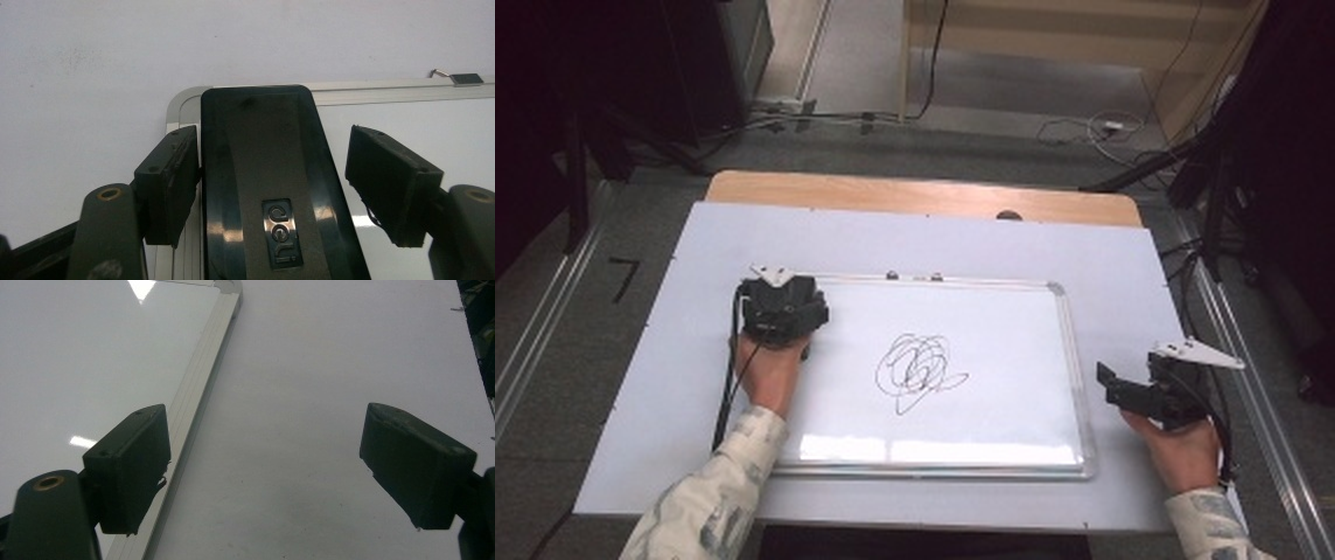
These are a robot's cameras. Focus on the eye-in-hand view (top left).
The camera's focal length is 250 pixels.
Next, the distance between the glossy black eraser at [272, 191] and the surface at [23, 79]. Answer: 180 mm
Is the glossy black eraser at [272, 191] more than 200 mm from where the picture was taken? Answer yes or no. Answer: no
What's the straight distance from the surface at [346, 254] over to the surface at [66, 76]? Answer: 187 mm
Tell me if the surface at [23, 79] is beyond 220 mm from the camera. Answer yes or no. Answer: no
